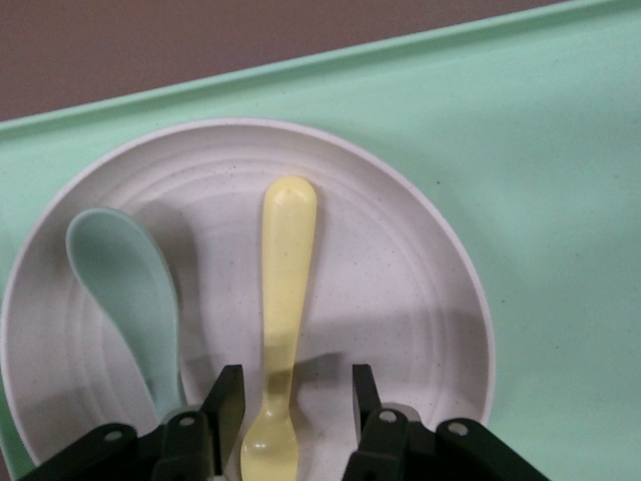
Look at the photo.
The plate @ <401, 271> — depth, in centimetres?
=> About 16.8 cm.
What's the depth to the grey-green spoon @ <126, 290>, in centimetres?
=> It's 15.8 cm away.
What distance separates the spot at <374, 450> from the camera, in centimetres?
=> The depth is 9.5 cm.
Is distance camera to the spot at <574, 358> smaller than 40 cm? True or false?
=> True.
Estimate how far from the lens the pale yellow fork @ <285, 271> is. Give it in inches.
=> 6.4 in from the camera.
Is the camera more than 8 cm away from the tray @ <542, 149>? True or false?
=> True.
